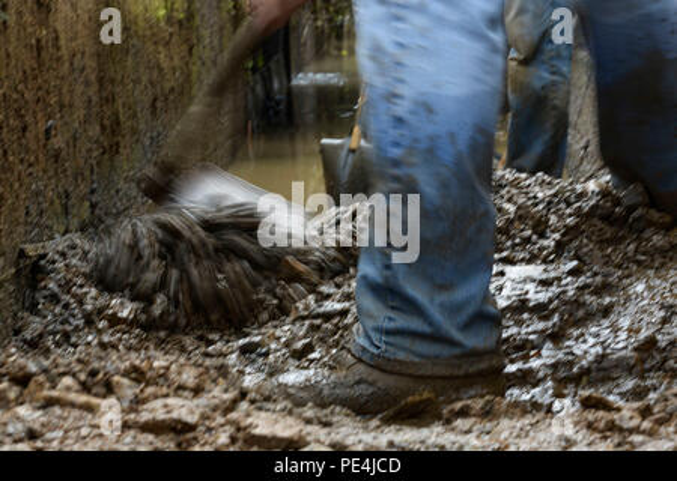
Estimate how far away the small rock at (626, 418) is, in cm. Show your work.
Edge pixels: (613, 420), (642, 420)
Actual size ≈ 3.4 cm
Size in pixels = 642 − 613 = 29 px
Focal length ≈ 1700 px
Depth = focal length × actual size ÷ size in pixels = 1700 × 3.4 ÷ 29 = 199.3 cm
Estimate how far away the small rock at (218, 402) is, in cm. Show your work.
Edge pixels: (196, 401), (239, 401)
Actual size ≈ 5.4 cm
Size in pixels = 239 − 196 = 43 px
Depth = focal length × actual size ÷ size in pixels = 1700 × 5.4 ÷ 43 = 213.5 cm
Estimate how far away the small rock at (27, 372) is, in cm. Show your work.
Edge pixels: (8, 372), (42, 372)
Actual size ≈ 4.6 cm
Size in pixels = 42 − 8 = 34 px
Depth = focal length × actual size ÷ size in pixels = 1700 × 4.6 ÷ 34 = 230.0 cm
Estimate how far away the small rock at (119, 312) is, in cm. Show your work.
Edge pixels: (104, 312), (139, 312)
Actual size ≈ 5.1 cm
Size in pixels = 139 − 104 = 35 px
Depth = focal length × actual size ÷ size in pixels = 1700 × 5.1 ÷ 35 = 247.7 cm
